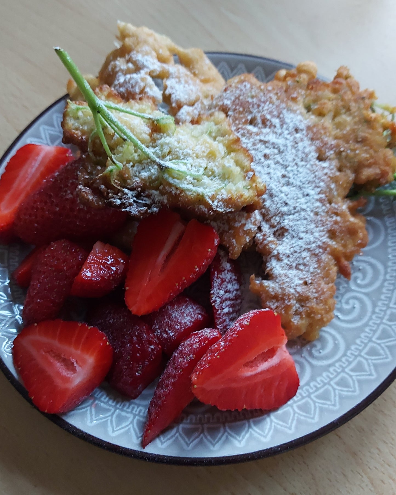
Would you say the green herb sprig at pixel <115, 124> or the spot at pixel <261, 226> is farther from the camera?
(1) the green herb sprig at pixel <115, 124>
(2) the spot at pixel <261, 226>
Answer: (2) the spot at pixel <261, 226>
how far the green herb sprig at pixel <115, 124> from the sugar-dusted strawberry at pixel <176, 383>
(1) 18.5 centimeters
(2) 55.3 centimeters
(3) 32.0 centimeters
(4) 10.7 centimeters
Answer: (4) 10.7 centimeters
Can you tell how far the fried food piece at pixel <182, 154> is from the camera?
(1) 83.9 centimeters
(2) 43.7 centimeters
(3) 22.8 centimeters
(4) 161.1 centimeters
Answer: (3) 22.8 centimeters
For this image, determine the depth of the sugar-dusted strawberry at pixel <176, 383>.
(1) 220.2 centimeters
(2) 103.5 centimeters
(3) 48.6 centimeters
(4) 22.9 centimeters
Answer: (4) 22.9 centimeters
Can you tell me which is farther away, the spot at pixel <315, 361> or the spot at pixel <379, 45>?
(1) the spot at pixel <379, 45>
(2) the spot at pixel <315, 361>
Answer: (1) the spot at pixel <379, 45>
